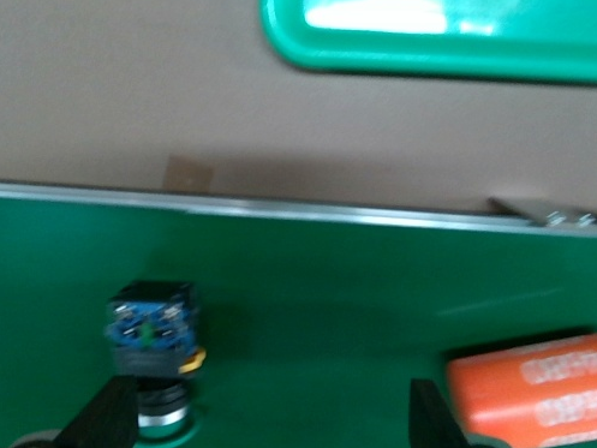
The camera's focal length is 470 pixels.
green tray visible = Yep.
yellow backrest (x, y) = No yellow backrest visible.
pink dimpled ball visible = Nope.
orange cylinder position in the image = x=553, y=394
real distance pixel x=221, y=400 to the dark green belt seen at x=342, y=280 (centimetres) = 9.4
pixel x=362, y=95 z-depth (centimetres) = 27.4
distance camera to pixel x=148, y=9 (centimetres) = 26.7
